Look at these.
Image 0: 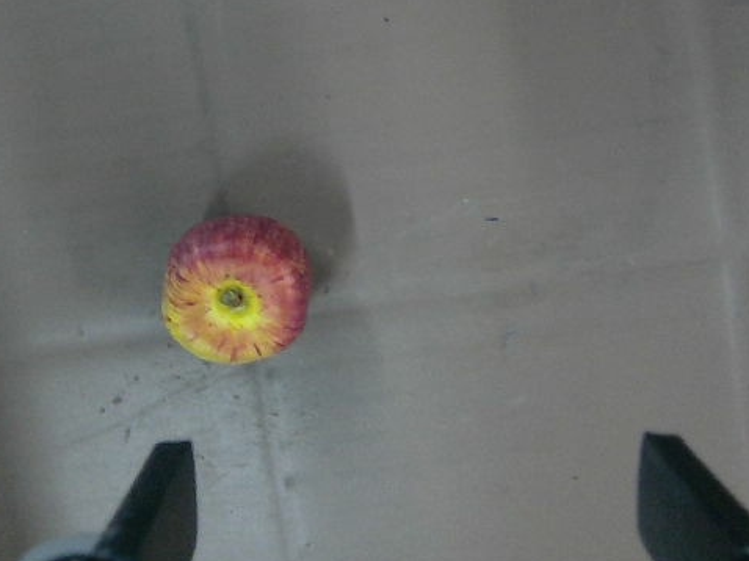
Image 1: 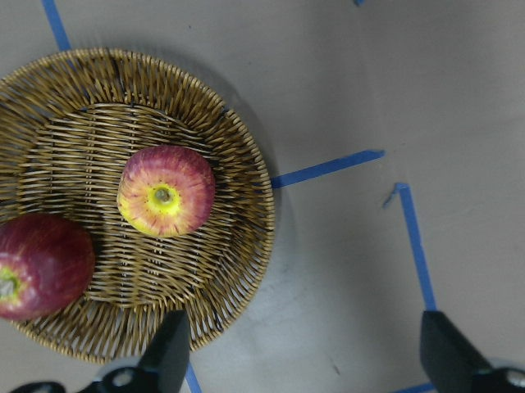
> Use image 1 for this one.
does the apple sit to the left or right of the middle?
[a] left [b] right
[a] left
